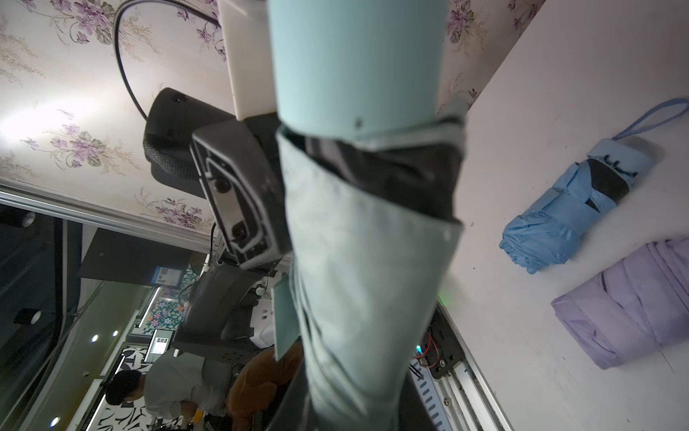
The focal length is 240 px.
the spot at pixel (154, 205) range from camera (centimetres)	57.7
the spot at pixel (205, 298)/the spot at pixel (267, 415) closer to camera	spot at pixel (267, 415)
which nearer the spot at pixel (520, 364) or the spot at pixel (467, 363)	spot at pixel (520, 364)
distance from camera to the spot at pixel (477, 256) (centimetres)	41.4
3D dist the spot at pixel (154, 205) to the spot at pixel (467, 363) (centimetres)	71.8
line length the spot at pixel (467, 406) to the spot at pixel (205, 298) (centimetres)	39.3
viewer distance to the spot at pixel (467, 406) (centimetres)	35.7
